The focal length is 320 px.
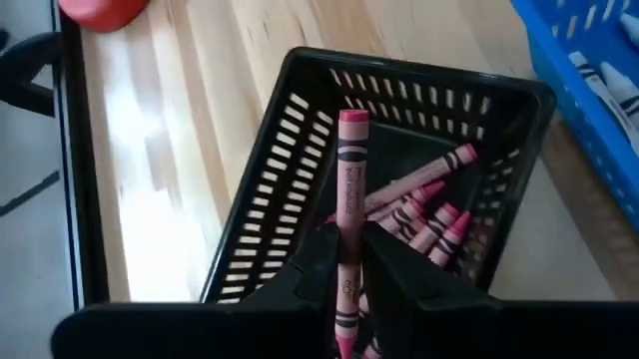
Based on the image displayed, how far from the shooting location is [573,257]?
5.57 inches

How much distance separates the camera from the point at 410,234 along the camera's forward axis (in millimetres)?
166

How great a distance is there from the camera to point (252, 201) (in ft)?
0.534

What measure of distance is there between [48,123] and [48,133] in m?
0.013

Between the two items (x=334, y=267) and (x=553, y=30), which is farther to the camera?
(x=553, y=30)

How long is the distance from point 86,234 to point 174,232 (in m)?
0.093

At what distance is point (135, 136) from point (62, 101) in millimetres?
102

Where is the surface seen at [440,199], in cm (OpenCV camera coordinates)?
(6.2, 0.9, 16.7)

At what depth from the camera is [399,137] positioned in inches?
7.12

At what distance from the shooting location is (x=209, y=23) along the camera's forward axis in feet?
0.864

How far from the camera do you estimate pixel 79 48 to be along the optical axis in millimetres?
338

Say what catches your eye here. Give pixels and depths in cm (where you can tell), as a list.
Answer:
- blue basket (590, 69): 14.1 cm
- worktop (180, 159): 25.6 cm
- black basket (299, 130)
- pink crayon (348, 199): 9.4 cm

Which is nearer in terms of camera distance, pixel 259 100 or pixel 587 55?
pixel 587 55

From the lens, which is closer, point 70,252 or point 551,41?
point 551,41

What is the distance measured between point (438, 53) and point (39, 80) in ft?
1.327

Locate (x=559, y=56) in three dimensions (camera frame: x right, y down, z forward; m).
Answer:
(0.080, -0.042, 0.107)

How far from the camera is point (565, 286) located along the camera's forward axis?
0.464ft

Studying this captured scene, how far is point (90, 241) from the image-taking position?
10.79 inches
